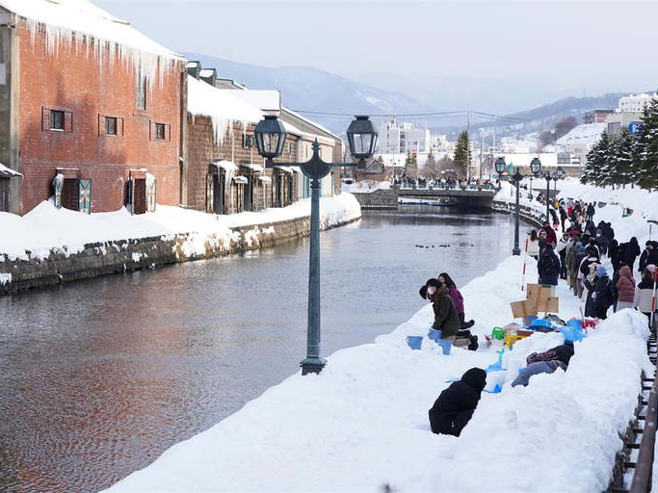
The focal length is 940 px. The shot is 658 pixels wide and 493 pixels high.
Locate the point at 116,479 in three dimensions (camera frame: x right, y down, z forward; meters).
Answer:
(-2.10, 2.30, 9.30)

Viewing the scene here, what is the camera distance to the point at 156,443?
10.7 m

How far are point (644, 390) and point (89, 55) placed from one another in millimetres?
27654

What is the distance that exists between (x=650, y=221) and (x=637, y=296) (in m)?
21.8

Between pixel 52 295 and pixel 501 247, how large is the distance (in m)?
24.0

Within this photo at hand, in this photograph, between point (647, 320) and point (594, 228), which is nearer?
point (647, 320)

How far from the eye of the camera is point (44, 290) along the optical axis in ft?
82.6

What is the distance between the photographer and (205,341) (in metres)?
17.8

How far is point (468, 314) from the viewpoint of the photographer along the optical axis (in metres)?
18.4

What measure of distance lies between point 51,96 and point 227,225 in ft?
33.2

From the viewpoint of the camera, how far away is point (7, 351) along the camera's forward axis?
53.7 feet

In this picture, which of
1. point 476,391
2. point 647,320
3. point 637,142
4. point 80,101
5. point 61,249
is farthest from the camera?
point 637,142

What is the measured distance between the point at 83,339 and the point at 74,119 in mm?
17415

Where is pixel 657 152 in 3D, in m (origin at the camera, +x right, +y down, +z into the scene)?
(16.39, -4.69, 46.59)

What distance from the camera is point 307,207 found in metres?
58.0

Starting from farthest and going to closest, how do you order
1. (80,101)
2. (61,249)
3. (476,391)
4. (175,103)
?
(175,103) → (80,101) → (61,249) → (476,391)

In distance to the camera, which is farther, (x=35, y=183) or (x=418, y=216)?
(x=418, y=216)

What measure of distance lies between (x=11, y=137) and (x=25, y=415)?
19.9 meters

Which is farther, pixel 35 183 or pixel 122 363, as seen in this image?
pixel 35 183

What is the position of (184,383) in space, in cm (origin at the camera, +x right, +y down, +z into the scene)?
(-216, 205, 1403)

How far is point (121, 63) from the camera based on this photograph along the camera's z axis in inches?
1442

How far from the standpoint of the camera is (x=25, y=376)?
1438 centimetres

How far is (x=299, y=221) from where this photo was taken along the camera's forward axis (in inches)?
1992
